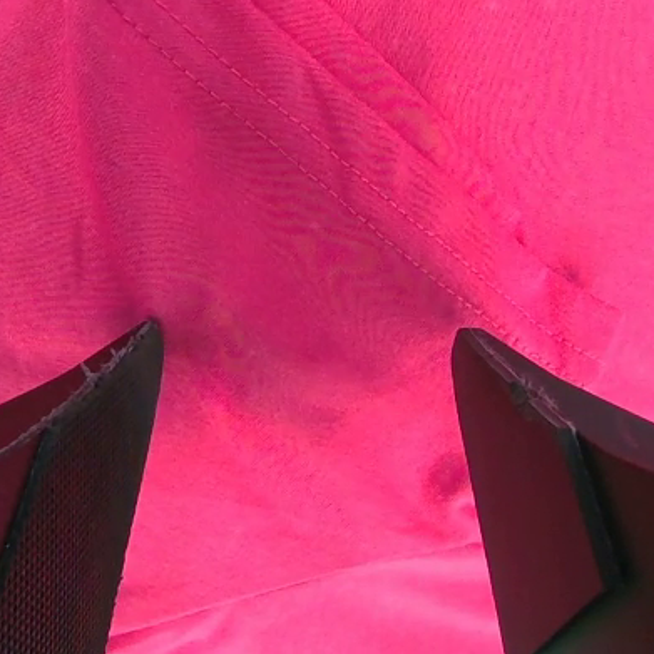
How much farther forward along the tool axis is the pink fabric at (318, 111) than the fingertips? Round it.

3 cm.

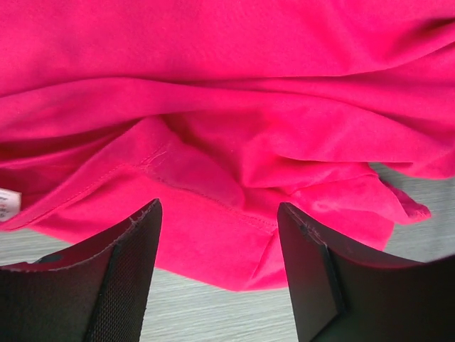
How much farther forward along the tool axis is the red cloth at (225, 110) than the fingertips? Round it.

6 cm.

